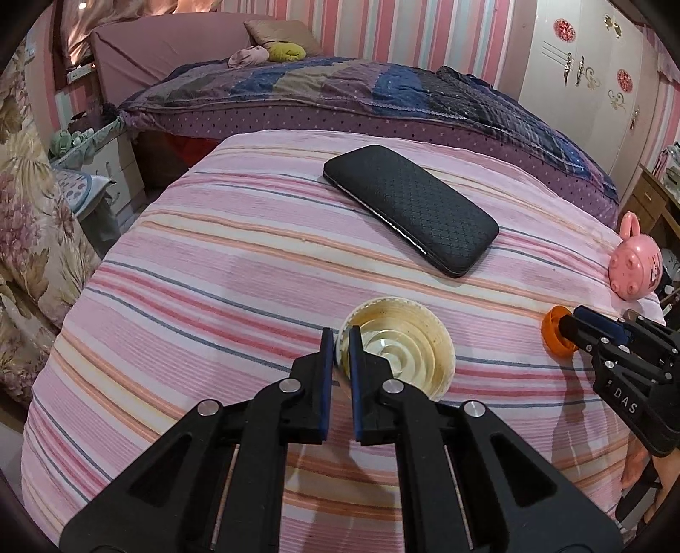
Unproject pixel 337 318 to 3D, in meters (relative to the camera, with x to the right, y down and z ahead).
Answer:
(-0.001, 0.023, 0.145)

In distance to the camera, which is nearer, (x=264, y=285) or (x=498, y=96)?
(x=264, y=285)

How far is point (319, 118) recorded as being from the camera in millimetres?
650

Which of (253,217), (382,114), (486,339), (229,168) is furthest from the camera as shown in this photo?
(382,114)

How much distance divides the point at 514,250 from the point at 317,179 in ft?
0.614

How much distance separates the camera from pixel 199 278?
5.97 inches

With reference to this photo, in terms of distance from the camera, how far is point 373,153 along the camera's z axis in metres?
0.233

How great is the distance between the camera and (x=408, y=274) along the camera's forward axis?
17.1 centimetres

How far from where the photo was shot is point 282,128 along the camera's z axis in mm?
699

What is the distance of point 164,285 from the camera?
14.5cm

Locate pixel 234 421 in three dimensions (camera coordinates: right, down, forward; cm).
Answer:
(-3.0, 4.1, 6.2)

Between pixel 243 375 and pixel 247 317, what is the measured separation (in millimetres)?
34

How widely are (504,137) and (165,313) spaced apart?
0.815 meters

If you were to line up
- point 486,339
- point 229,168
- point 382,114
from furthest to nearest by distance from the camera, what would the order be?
point 382,114 > point 229,168 > point 486,339

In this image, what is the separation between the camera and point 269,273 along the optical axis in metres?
0.160

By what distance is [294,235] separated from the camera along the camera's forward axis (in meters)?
0.182

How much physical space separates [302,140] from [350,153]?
84mm

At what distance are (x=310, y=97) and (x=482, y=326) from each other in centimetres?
73.6

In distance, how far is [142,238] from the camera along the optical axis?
169 mm

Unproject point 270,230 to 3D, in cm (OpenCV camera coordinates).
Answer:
(-5.0, -3.3, 18.2)

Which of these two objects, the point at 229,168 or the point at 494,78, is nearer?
the point at 229,168

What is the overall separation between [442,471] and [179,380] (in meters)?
0.126

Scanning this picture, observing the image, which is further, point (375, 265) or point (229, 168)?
point (229, 168)
